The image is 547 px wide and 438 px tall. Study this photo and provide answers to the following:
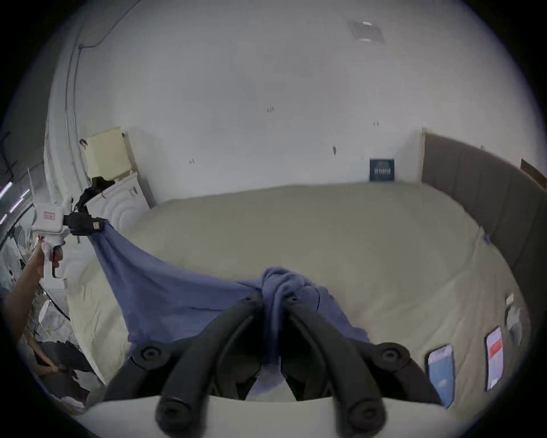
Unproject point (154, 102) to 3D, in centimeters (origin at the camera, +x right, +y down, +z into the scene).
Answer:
(-93.8, -91.6, 81.9)

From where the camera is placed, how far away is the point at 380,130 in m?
0.73

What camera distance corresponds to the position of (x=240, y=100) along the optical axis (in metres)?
0.79

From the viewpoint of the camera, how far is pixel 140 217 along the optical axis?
1.12m

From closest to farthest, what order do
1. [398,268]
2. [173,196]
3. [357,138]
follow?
[398,268] → [357,138] → [173,196]

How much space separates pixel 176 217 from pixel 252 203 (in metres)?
0.48

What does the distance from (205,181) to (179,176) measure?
0.26 meters

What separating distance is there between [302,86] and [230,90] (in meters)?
0.43

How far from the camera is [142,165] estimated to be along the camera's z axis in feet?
3.77

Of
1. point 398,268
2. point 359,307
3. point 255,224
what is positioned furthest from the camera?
point 255,224

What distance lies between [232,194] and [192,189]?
41.1 cm

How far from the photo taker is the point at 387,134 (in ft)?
2.40

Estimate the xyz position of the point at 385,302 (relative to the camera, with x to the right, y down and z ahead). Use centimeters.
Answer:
(24.2, 18.0, 26.6)

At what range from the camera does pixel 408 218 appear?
0.47 m

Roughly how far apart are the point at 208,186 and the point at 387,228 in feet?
3.75

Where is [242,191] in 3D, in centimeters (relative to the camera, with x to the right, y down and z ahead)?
(-21.8, -19.2, 109.1)

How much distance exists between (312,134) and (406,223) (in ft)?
2.24

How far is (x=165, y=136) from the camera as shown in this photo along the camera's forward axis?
975 millimetres

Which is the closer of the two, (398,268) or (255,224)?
(398,268)

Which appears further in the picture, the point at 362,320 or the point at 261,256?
the point at 261,256

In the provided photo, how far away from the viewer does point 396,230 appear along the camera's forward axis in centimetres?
43.9

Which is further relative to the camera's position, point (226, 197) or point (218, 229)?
point (226, 197)

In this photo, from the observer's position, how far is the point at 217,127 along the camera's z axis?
901mm
